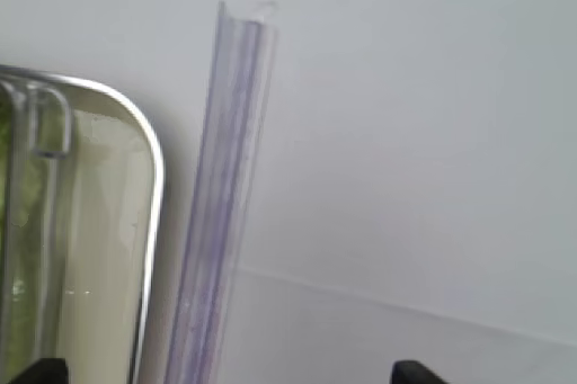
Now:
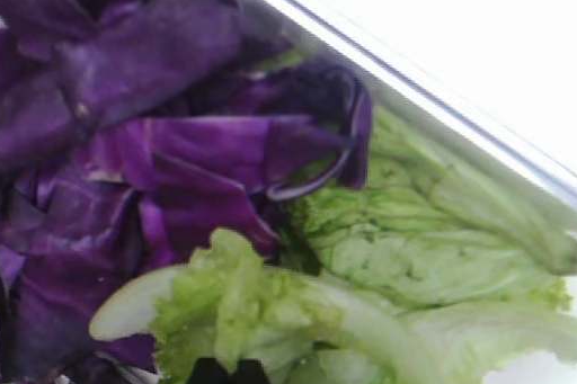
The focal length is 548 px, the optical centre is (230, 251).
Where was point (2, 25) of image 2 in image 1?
out of view
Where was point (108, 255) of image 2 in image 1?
out of view
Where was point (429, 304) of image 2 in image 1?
out of view
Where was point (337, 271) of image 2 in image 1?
out of view
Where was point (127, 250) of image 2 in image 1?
out of view
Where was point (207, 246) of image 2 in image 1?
out of view
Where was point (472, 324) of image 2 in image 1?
out of view
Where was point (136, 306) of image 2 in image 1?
out of view
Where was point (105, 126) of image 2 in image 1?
out of view
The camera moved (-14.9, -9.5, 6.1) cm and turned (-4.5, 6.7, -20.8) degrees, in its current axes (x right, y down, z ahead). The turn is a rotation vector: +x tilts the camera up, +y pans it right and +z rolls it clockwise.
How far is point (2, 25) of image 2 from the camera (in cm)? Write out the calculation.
In image 1: out of view, so can't triangulate
Depth by eye ≈ 11.9 cm
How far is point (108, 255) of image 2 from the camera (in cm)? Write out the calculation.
In image 1: out of view, so can't triangulate
Depth by eye ≈ 13.8 cm
